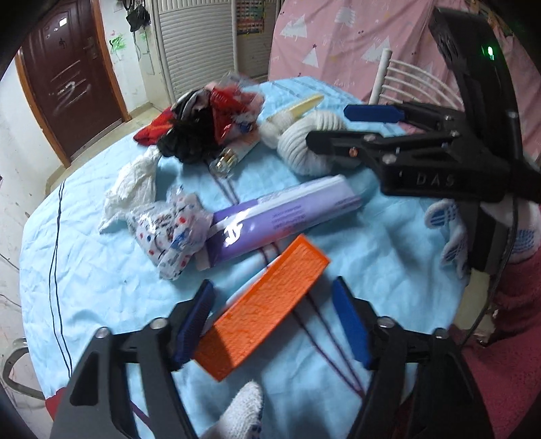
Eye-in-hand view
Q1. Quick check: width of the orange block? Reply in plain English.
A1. 25 mm, roughly.

